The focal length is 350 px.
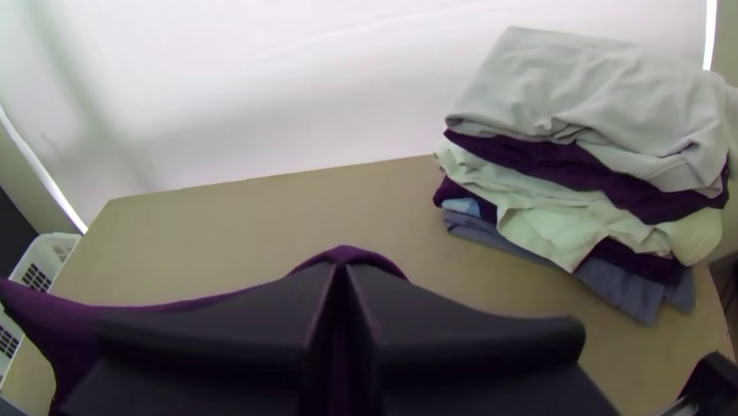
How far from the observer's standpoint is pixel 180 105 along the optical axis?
23.34 inches

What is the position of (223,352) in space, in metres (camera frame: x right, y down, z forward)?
(-0.017, 0.018, 0.037)

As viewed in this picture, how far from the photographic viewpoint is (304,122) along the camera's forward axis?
0.596 m

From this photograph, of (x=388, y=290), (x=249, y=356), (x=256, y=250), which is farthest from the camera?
(x=256, y=250)

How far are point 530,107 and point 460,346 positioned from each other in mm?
301

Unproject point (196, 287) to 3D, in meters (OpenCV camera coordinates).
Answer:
(-0.256, 0.125, 0.463)

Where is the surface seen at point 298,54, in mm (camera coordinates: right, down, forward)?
(-111, -245, 507)

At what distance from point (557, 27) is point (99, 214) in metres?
1.114

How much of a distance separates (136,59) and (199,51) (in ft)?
0.536

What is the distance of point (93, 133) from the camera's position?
661 millimetres

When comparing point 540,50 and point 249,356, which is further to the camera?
point 540,50

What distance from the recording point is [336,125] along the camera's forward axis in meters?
0.593

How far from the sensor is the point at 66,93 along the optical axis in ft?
1.895

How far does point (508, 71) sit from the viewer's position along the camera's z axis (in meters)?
0.320

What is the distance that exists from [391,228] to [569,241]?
23.1 centimetres

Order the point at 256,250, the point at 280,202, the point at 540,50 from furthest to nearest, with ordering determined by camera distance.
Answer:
1. the point at 280,202
2. the point at 256,250
3. the point at 540,50

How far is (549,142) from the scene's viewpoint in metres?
0.281

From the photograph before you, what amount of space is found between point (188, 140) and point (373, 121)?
1.308 ft

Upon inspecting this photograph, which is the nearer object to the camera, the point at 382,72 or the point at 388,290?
the point at 388,290

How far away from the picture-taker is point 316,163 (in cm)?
65.6

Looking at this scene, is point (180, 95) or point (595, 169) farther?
point (180, 95)

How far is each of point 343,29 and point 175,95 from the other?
1.206ft

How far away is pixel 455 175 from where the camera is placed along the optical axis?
39.5 cm
